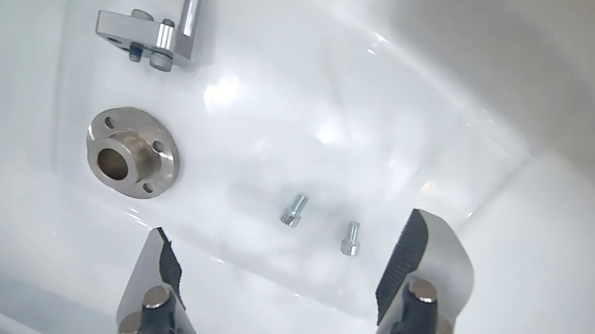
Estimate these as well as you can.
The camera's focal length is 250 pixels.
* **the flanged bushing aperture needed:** 50 millimetres
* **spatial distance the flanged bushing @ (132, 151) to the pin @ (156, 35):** 63 millimetres
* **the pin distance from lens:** 114 millimetres
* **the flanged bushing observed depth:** 142 millimetres
